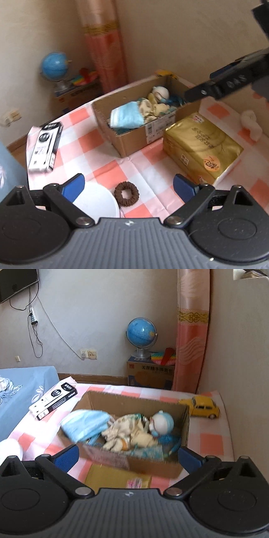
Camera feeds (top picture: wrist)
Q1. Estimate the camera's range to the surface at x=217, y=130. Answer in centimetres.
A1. About 26.2 cm.

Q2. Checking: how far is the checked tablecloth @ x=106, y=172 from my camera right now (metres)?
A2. About 0.300 m.

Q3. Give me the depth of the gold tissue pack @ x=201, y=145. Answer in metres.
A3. About 0.244 m.

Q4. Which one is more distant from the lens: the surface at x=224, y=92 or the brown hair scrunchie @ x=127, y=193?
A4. The brown hair scrunchie @ x=127, y=193.

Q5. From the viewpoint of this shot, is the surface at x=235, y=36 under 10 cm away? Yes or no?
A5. No.

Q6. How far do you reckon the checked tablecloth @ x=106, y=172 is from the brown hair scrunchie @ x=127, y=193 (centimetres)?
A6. About 6.5 cm.

